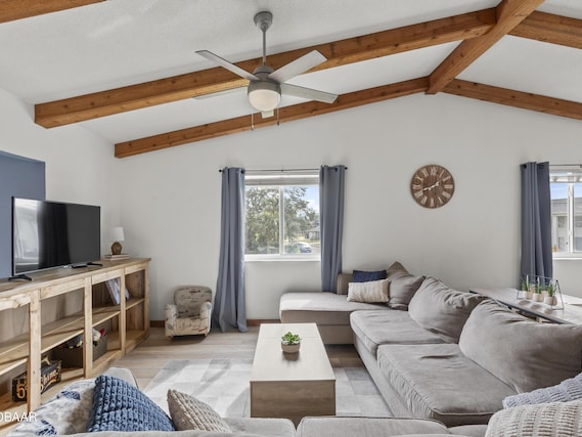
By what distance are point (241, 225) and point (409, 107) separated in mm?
2783

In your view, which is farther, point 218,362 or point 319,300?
point 319,300

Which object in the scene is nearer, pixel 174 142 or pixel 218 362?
pixel 218 362

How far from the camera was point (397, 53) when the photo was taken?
10.9 feet

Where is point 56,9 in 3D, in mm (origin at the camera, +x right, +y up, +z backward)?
(-1228, 1093, -1698)

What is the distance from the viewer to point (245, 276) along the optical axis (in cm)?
449

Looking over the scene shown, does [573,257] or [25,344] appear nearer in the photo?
[25,344]

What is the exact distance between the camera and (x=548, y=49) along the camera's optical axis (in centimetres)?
333

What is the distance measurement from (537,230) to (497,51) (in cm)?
231

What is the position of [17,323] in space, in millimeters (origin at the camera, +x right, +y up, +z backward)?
(-2142, -826, -2530)

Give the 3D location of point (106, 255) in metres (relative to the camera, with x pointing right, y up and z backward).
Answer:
(-2.30, -0.46, -4.06)

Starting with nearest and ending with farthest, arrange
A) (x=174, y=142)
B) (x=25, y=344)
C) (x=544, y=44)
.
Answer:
1. (x=25, y=344)
2. (x=544, y=44)
3. (x=174, y=142)

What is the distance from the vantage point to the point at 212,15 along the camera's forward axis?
2.20 metres

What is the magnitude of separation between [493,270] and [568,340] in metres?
3.10

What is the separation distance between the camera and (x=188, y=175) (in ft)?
14.7

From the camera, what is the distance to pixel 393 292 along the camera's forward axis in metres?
3.79

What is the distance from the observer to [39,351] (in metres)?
2.27

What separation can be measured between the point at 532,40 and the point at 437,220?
2.19 metres

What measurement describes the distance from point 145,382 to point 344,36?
345cm

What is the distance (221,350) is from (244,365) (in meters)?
0.52

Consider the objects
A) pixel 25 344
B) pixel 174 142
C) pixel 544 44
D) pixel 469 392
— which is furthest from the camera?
pixel 174 142

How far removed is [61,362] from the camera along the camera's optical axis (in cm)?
289

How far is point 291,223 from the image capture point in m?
4.63
